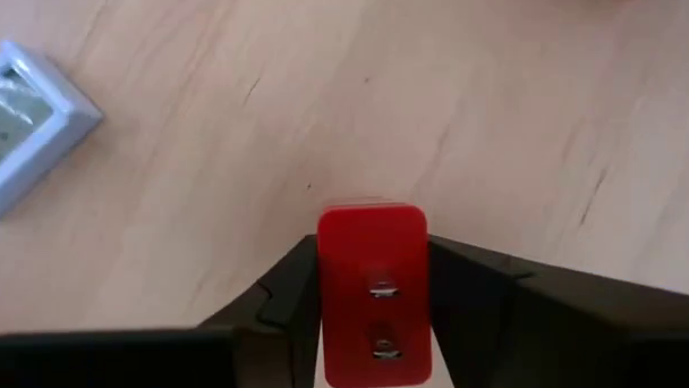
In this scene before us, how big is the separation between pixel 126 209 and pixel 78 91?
0.050m

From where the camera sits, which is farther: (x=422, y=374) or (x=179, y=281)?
(x=179, y=281)

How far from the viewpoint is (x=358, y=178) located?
147 mm

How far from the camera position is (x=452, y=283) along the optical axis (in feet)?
0.263

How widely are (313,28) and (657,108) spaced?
0.469 feet

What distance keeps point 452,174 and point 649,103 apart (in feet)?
0.280

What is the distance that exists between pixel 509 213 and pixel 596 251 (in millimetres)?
40

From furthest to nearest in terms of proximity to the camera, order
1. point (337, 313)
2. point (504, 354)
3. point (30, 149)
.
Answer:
point (30, 149) → point (337, 313) → point (504, 354)

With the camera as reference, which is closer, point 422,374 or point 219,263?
point 422,374

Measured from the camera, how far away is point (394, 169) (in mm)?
148

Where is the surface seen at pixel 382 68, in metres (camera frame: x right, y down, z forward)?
(0.015, -0.050, 0.146)

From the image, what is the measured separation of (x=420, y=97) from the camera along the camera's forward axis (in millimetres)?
147

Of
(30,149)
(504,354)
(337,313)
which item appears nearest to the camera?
(504,354)

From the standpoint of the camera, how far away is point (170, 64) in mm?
144

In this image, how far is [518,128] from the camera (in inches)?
5.84

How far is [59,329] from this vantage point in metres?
0.146

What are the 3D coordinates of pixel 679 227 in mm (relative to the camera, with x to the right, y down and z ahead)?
(137, 14, 151)

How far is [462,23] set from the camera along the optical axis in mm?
146

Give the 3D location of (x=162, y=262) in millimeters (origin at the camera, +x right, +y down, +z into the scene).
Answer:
(-73, 27, 146)

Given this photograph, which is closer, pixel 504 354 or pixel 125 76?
pixel 504 354

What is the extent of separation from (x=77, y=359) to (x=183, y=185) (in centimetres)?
12.0

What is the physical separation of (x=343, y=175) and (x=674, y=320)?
0.388 ft

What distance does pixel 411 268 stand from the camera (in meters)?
0.091
